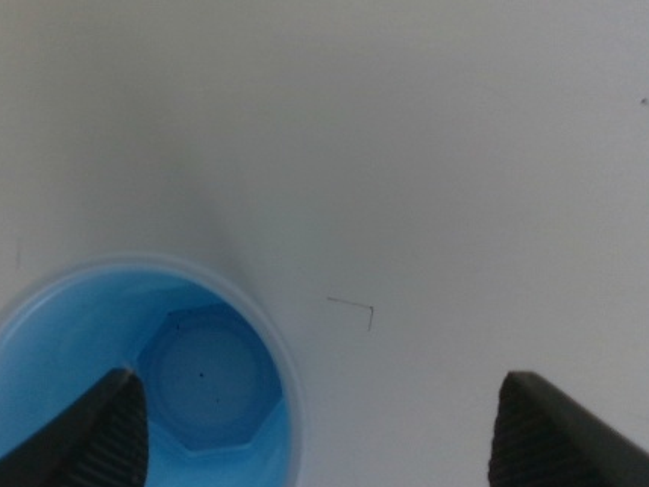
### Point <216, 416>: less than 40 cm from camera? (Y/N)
Y.

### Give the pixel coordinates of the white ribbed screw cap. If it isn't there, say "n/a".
n/a

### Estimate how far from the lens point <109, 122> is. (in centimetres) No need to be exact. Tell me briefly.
The camera sees point <109, 122> at a depth of 21 cm.

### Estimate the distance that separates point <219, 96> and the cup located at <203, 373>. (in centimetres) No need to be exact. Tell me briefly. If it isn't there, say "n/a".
Measured in 3D, the distance from point <219, 96> to the cup located at <203, 373> is 9 cm.

